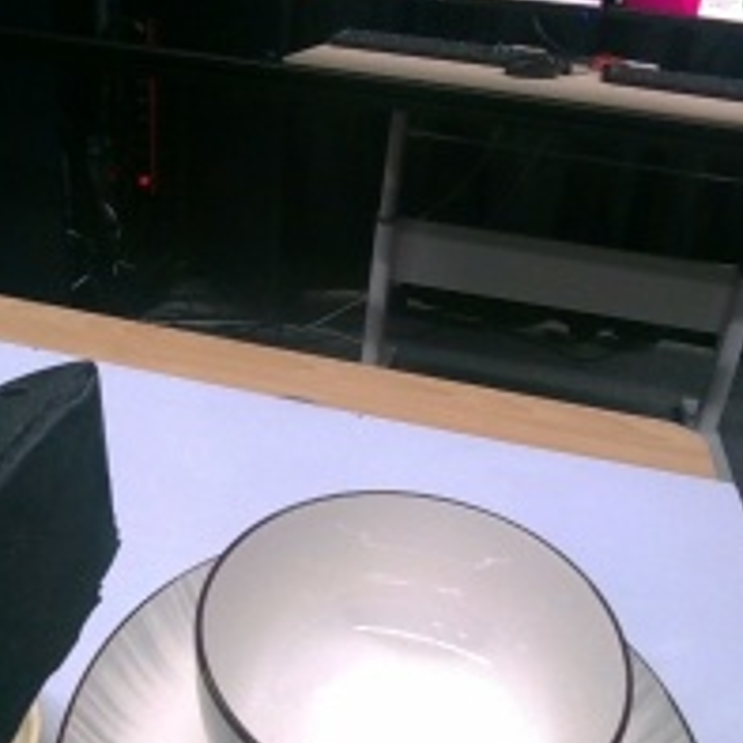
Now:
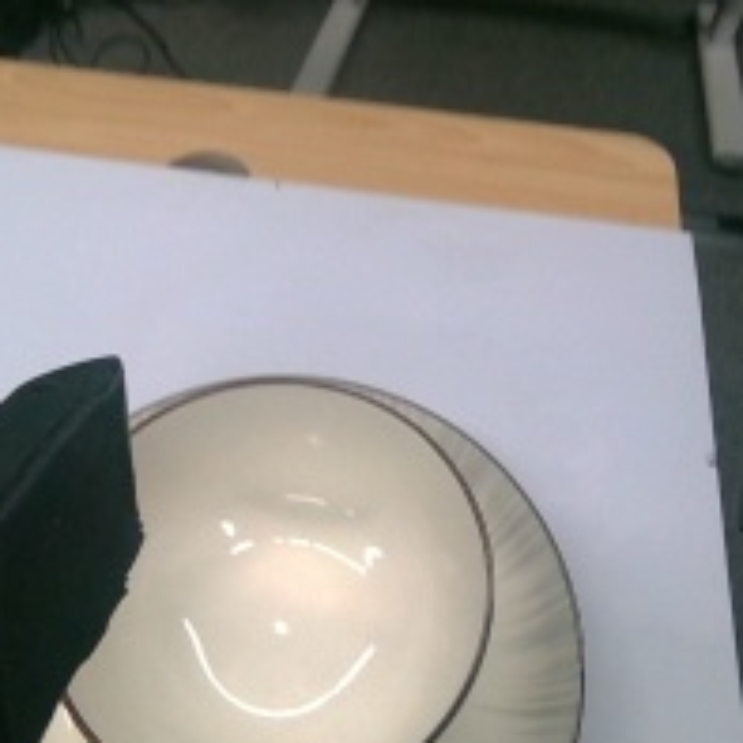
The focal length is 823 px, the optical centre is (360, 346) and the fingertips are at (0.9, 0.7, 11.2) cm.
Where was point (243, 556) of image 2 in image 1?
[347, 672]
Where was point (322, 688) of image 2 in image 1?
out of view
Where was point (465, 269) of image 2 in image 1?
[535, 490]
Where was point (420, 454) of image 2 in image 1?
[545, 562]
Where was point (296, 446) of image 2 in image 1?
[410, 562]
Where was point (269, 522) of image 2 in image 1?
[377, 636]
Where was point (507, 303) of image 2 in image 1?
[577, 518]
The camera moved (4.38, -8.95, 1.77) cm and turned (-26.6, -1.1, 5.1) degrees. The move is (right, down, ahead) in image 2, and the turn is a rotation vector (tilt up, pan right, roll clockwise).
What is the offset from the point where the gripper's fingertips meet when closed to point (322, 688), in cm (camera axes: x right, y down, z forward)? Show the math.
In image 1: out of view, so can't triangulate
Depth by eye ≈ 25.2 cm
Right of the camera = (x - centre x) * depth / focal length = (322 - 360) * 25.2 / 823 = -1.2 cm
Down from the camera = (y - centre y) * depth / focal length = (688 - 346) * 25.2 / 823 = 10.5 cm
Offset = (right, down, depth) - fingertips = (-1.2, 10.5, 25.2) - (0.9, 0.7, 11.2) = (-2.1, 9.8, 14.0) cm
Would the fingertips close on that exact spot? no
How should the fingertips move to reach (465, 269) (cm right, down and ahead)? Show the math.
In image 1: (535, 490)
Lens distortion: small
Corrected for the turn = (535, 490) rotated by (26.6, 1.1, -5.1) degrees = (553, 82)
Shift in y = 82 - 269 = -187 px
Pixels from centre = 82 - 346 = -264 px
Depth = (focal length * move down - pixels from centre * move ahead) / shift = (823 * (-8.95) - (-264) * 1.77) / (-187) = (-7365.85 - (-467.28)) / (-187) = -6898.57 / (-187) = 36.9 cm
Right of the camera = (x - centre x) * depth / focal length = (465 - 360) * 36.9 / 823 = 4.7 cm
Down from the camera = (y - centre y) * depth / focal length = (269 - 346) * 36.9 / 823 = -3.5 cm
Offset = (right, down, depth) - fingertips = (4.7, -3.5, 36.9) - (0.9, 0.7, 11.2) = (3.8, -4.2, 25.7) cm
Would the fingertips close on that exact spot? no
